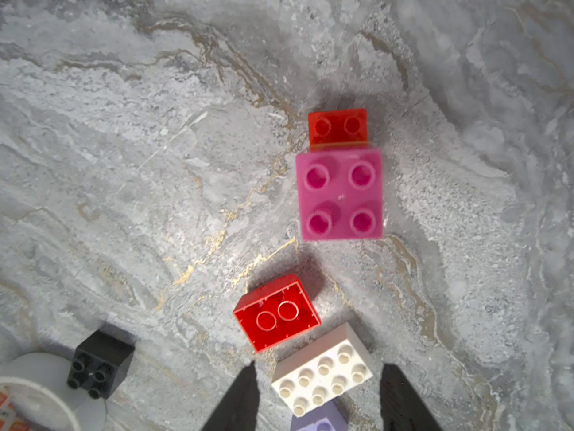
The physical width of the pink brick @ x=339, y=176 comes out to 3.1 cm.
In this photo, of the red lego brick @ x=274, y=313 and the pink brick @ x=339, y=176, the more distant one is the red lego brick.
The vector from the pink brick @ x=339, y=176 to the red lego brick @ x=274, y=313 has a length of 11.5 cm.
